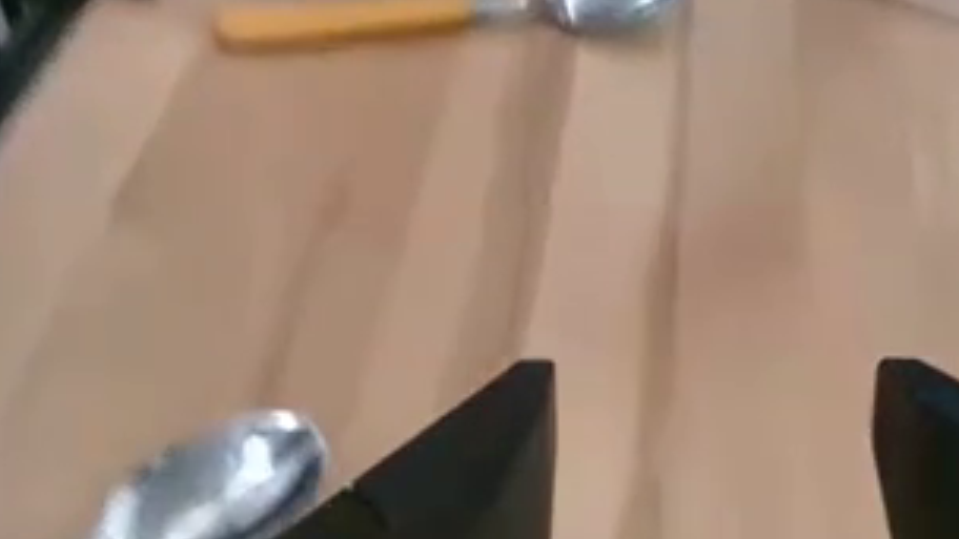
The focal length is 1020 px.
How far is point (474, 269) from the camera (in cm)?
33.3
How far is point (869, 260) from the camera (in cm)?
36.7
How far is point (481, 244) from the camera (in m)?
0.341
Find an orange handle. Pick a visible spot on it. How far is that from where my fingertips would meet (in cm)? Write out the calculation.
Where the fingertips would meet: pixel (721, 389), depth ≈ 10.9 cm
Orange handle: pixel (304, 26), depth ≈ 38.4 cm
Forward = object depth - fingertip depth = 38.4 - 10.9 = 27.5 cm
Right of the fingertips ≈ -13.1 cm
Down from the fingertips ≈ -9.0 cm
Straight-line distance = sqrt(forward^2 + right^2 + down^2) = sqrt(27.5^2 + (-13.1)^2 + (-9.0)^2) = 31.8 cm
